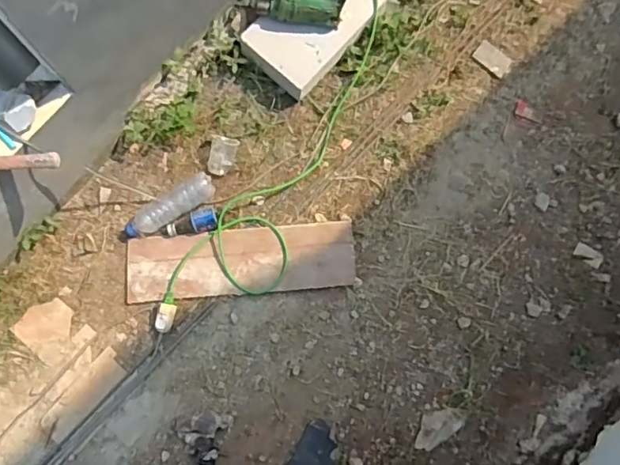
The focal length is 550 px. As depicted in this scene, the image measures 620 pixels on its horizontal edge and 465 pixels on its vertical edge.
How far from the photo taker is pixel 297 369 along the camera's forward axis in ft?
4.190

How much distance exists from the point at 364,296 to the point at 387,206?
0.753 feet

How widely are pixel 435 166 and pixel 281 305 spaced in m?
0.509

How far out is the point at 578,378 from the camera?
1.294 metres

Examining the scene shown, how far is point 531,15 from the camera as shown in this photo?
1454 mm

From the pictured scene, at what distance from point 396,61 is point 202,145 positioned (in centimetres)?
53.1

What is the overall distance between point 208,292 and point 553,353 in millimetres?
813

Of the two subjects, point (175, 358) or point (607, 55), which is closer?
point (175, 358)

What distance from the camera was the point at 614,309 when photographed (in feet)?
4.366

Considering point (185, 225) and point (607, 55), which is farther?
point (607, 55)

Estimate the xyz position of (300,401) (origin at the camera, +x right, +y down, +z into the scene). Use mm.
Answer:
(-21, 386, 1265)

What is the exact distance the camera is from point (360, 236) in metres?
1.347

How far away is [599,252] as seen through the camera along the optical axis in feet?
4.501

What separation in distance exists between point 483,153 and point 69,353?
1.106m

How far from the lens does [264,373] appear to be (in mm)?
1271

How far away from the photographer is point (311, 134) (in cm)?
137.5

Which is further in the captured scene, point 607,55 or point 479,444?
point 607,55

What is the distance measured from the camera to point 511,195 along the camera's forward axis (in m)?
1.384

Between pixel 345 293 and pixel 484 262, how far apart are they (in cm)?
34.4

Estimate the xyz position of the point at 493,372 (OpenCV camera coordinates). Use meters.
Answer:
(0.421, 0.322, 1.299)

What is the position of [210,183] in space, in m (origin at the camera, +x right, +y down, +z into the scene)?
(-0.232, -0.114, 1.285)
